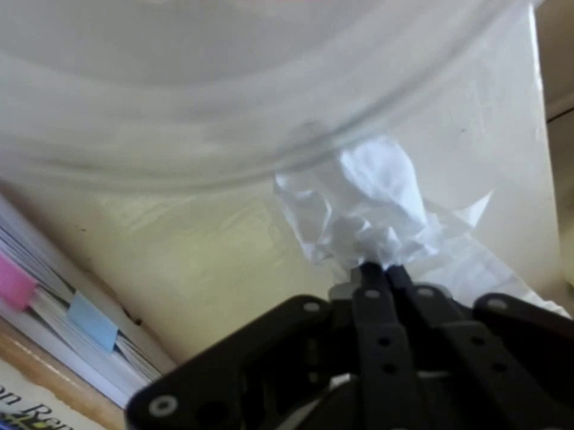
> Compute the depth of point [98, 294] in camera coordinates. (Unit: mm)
189 mm
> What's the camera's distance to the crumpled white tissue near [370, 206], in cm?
14.7 cm
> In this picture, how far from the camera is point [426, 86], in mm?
168 mm
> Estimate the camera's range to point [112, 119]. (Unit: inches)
6.1 in
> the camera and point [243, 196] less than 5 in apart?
no
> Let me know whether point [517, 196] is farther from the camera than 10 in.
no
